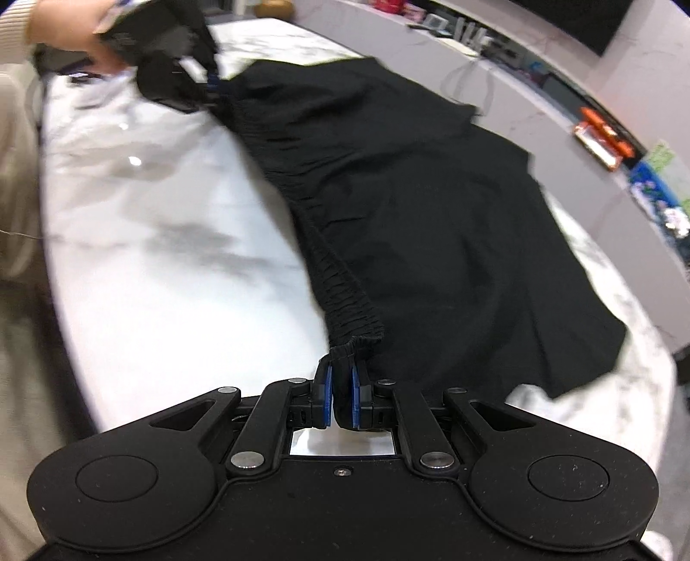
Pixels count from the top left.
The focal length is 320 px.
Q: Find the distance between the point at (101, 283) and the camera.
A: It's about 17.9 cm away.
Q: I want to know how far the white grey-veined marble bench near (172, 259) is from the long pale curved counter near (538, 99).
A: roughly 151.9 cm
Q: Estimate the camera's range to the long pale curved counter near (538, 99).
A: Around 103.3 cm.
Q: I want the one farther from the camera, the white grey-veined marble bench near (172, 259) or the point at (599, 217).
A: The point at (599, 217), I'd say.
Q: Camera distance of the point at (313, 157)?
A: The depth is 25.2 cm.
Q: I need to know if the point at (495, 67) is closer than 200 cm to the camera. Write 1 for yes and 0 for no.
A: 1
